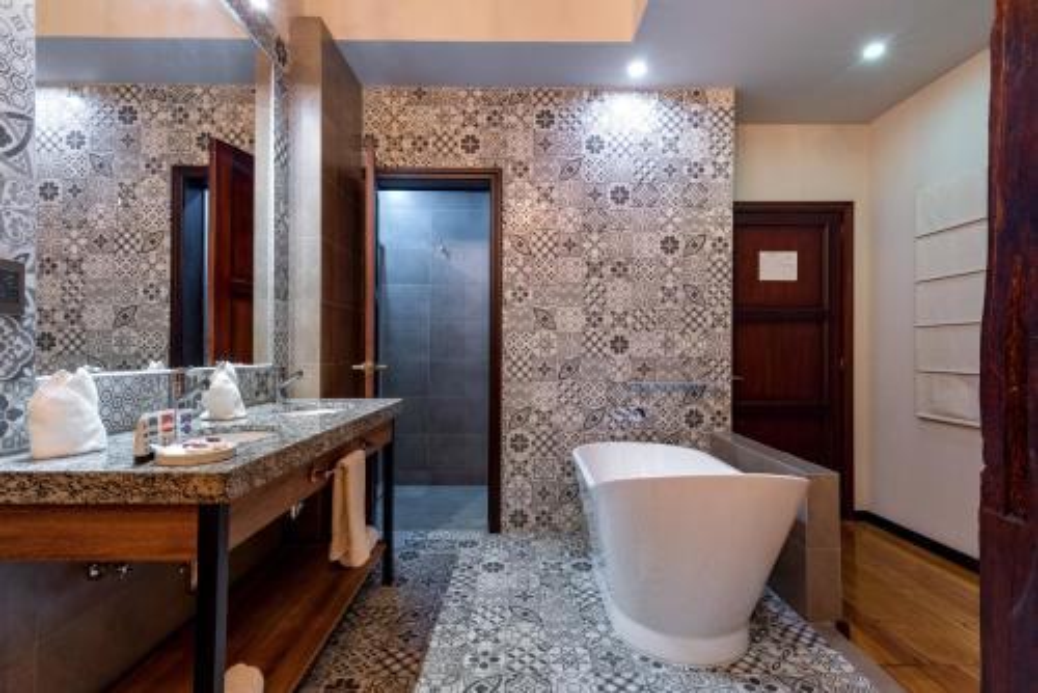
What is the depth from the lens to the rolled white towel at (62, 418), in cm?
107.2
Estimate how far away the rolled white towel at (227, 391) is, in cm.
166.6
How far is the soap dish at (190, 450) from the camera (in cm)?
101.5
